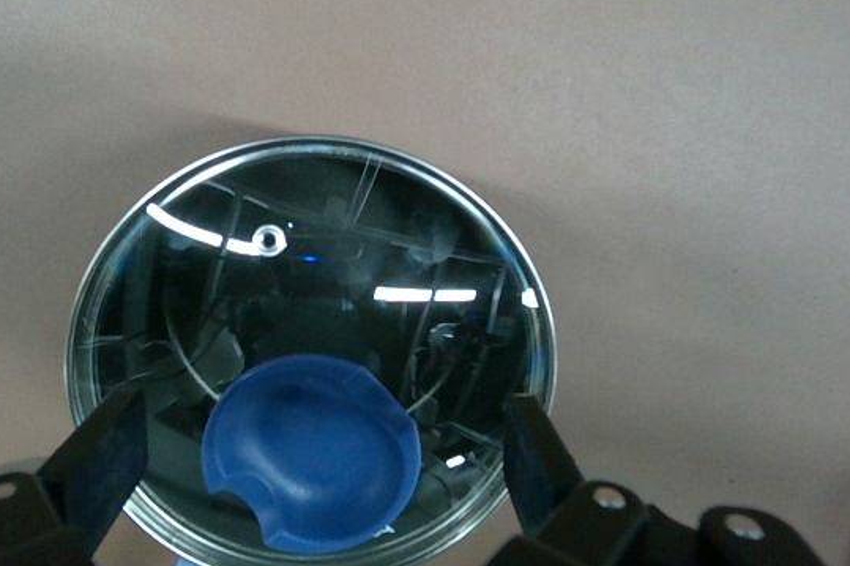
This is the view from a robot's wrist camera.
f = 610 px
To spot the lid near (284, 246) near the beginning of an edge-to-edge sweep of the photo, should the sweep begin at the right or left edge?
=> left
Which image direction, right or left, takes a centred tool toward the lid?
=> left
